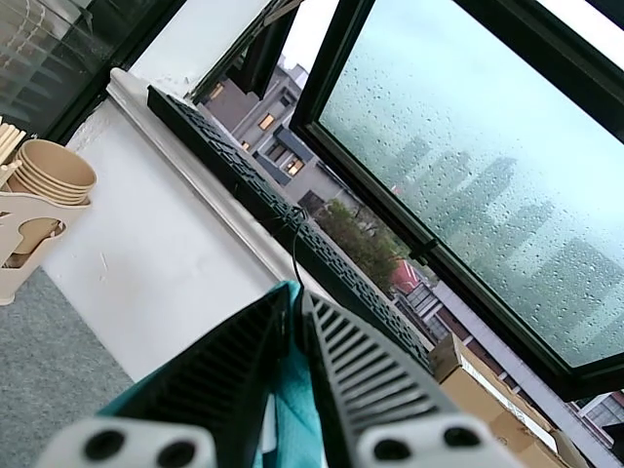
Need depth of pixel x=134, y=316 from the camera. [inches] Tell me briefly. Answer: Close to 23.2 inches.
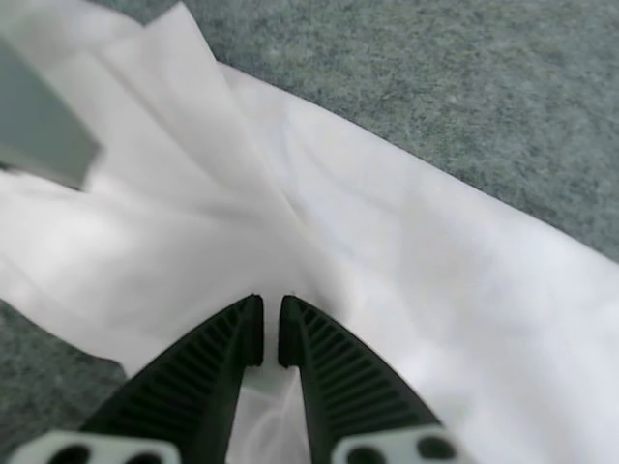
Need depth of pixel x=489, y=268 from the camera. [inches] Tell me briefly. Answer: Close to 5.8 inches.
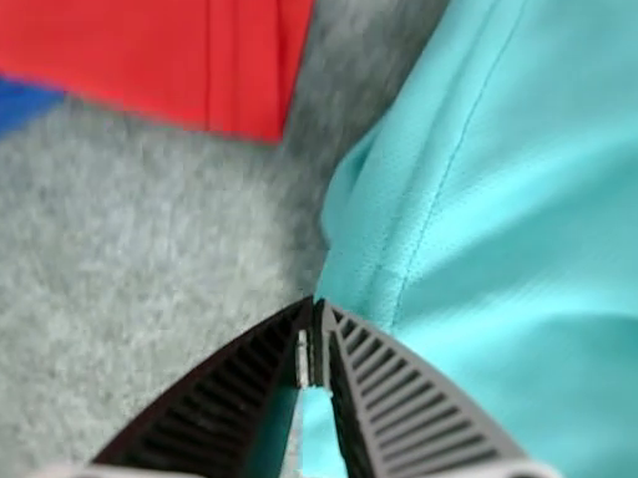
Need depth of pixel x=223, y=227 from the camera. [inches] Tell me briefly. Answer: Close to 6.2 inches.
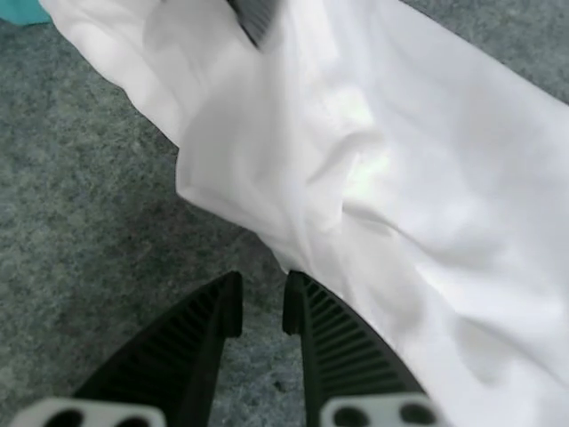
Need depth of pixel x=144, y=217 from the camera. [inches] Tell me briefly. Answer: Close to 6.3 inches.
